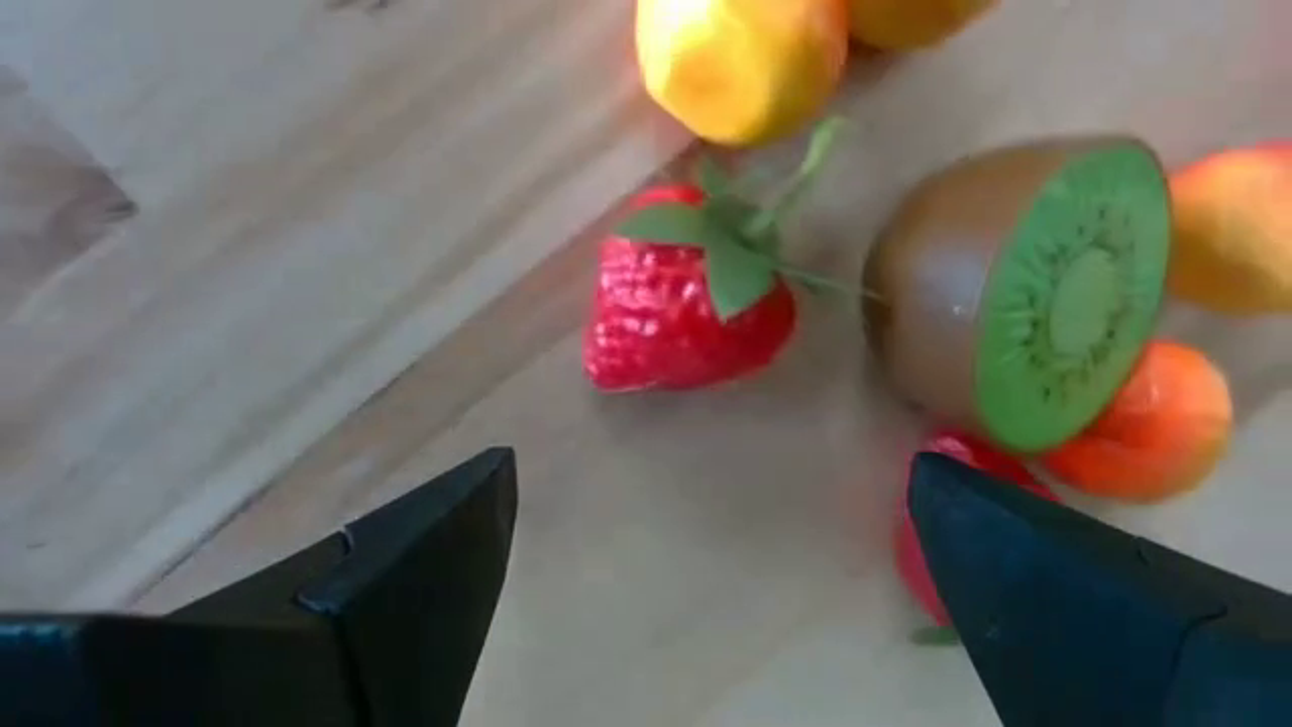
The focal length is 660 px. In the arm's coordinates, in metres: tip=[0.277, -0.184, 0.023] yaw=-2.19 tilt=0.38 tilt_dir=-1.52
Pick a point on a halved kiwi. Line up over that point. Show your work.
Halved kiwi: at (1032, 283)
Spot straight below the gripper: (684, 464)
Gap right in the image ≈ 0.037 m
Gap up in the image ≈ 0.033 m
Image right, in the arm's axes = (cos(yaw), sin(yaw)) = (cos(-2.19), sin(-2.19)) = (-0.580, -0.814)
Image up, in the arm's axes = (-sin(yaw), cos(yaw)) = (0.814, -0.580)
Move = gap right × image right + gap up × image up = 0.037 × (-0.580, -0.814) + 0.033 × (0.814, -0.580) = (0.005, -0.049) m
Goal = tip + move = (0.277, -0.184) + (0.005, -0.049) = (0.282, -0.233) m
Distance to move = √(0.005² + (-0.049)²) = 0.049 m
Lined up to begin with (within 0.02 m)? 0.049 ≥ 0.02, so no
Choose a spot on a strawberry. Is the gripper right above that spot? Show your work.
Strawberry: at (677, 314)
Spot straight below the gripper: (684, 464)
Gap right in the image ≈ -0.010 m
Gap up in the image ≈ 0.029 m
Image right, in the arm's axes = (cos(yaw), sin(yaw)) = (cos(-2.19), sin(-2.19)) = (-0.580, -0.814)
Image up, in the arm's axes = (-sin(yaw), cos(yaw)) = (0.814, -0.580)
Move = gap right × image right + gap up × image up = -0.010 × (-0.580, -0.814) + 0.029 × (0.814, -0.580) = (0.029, -0.009) m
Goal = tip + move = (0.277, -0.184) + (0.029, -0.009) = (0.306, -0.193) m
Distance to move = √(0.029² + (-0.009)²) = 0.030 m
Lined up (within 0.02 m)? 0.030 ≥ 0.02, so no
